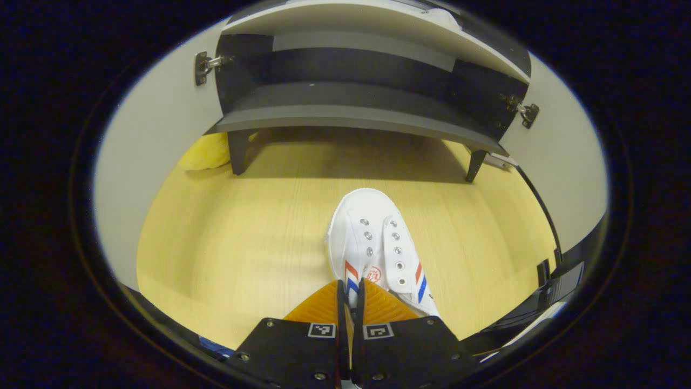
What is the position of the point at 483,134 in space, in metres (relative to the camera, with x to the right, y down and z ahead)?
(0.256, -0.132, 0.223)

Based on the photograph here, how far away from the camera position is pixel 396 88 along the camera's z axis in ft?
1.015

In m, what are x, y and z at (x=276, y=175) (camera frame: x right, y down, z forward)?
(-0.114, -0.038, 0.263)

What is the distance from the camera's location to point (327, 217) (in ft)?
0.749

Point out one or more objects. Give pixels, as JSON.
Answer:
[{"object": "shoe cabinet", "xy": [350, 116]}, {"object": "white canvas shoe", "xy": [372, 245]}]

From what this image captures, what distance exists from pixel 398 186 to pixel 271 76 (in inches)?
14.77

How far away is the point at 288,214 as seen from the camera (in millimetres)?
225

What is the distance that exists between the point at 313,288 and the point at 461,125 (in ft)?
1.154

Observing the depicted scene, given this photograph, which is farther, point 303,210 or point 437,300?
point 303,210

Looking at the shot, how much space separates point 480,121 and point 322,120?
33.5cm

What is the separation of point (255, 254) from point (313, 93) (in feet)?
0.912

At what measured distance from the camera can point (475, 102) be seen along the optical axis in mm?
242

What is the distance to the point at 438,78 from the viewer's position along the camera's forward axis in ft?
0.892

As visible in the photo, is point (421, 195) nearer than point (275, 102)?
No

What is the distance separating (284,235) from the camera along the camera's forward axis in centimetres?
20.4

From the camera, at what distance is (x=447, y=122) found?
0.213m

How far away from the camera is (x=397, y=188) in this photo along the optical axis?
0.888 feet
